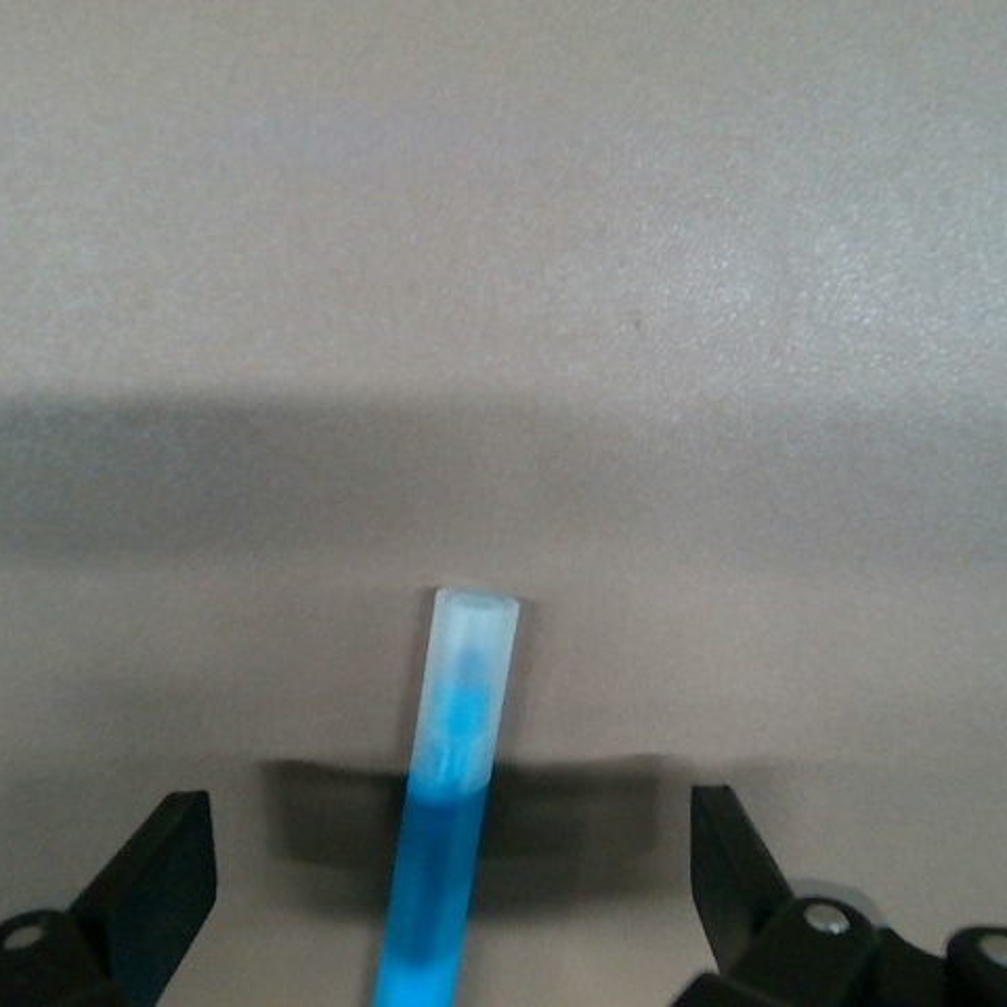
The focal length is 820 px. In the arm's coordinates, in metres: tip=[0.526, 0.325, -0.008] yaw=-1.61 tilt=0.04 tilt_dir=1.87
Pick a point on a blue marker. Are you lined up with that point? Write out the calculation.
Blue marker: at (456, 808)
Where the gripper would land: (452, 802)
Offset right in the image ≈ 0.003 m
Offset up in the image ≈ 0.006 m
Image right, in the arm's axes = (cos(yaw), sin(yaw)) = (cos(-1.61), sin(-1.61)) = (-0.039, -0.999)
Image up, in the arm's axes = (-sin(yaw), cos(yaw)) = (0.999, -0.039)
Move = offset right · image right + offset up · image up = 0.003 · (-0.039, -0.999) + 0.006 · (0.999, -0.039) = (0.006, -0.003) m
Target = tip + move = (0.526, 0.325) + (0.006, -0.003) = (0.532, 0.322) m
Length of the move = √(0.006² + (-0.003)²) = 0.007 m
Lined up (within 0.02 m)? 0.007 < 0.02, so yes
